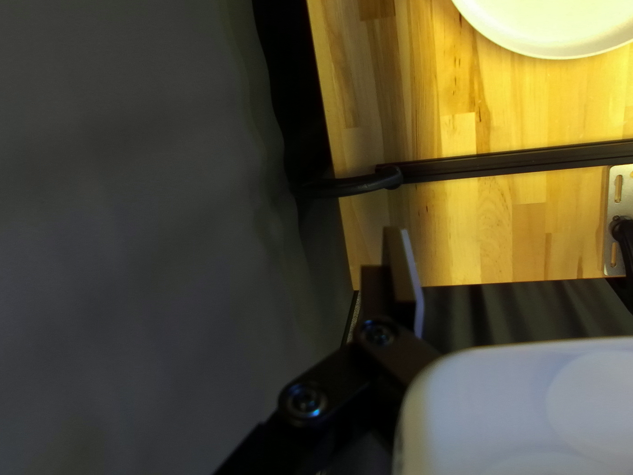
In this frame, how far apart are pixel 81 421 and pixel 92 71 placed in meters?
0.230

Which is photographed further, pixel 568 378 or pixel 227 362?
pixel 227 362

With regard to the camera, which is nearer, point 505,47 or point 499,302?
point 505,47

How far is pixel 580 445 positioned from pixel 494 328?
54.5 cm

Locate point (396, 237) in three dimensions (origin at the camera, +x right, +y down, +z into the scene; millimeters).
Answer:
(23, 0, 131)

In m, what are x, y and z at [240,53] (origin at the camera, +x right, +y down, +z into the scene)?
(-0.085, -0.208, 0.538)

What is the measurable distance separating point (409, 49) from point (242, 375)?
0.368 meters

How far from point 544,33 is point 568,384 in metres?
0.447

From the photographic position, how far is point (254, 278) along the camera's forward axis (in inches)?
20.64

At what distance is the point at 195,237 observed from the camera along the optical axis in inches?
16.88

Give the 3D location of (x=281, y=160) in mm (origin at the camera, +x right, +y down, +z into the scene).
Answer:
(-45, -101, 622)

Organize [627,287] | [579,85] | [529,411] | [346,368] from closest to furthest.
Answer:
[529,411] < [346,368] < [579,85] < [627,287]

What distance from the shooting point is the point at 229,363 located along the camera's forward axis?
1.513 ft

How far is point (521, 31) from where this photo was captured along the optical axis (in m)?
0.426

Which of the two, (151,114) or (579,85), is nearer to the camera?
(151,114)

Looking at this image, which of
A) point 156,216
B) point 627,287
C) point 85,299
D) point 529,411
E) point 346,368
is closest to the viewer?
point 529,411

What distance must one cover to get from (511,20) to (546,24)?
3.1cm

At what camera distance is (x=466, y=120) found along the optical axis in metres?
0.471

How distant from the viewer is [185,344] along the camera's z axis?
0.401 m

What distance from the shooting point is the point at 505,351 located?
0.245 feet

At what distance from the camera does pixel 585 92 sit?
17.18 inches

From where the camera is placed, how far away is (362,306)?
118 mm

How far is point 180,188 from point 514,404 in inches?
15.07
